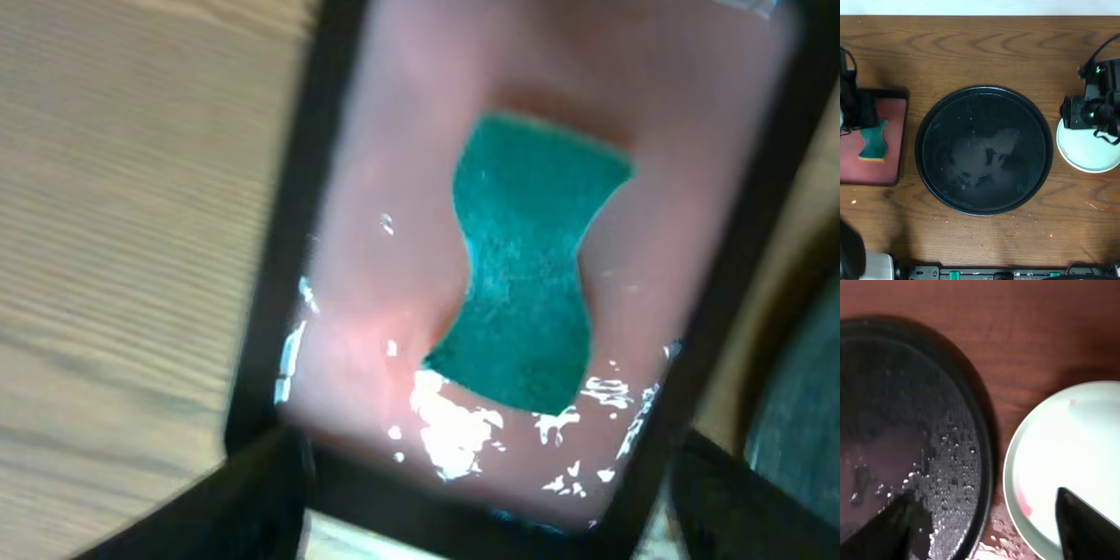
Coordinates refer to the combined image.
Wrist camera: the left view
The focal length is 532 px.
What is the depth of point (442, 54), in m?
0.23
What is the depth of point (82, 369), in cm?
28.5
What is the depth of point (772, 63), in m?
0.21
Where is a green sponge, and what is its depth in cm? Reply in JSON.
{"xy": [524, 266], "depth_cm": 21.4}
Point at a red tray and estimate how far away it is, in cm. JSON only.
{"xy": [370, 167], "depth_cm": 24.1}
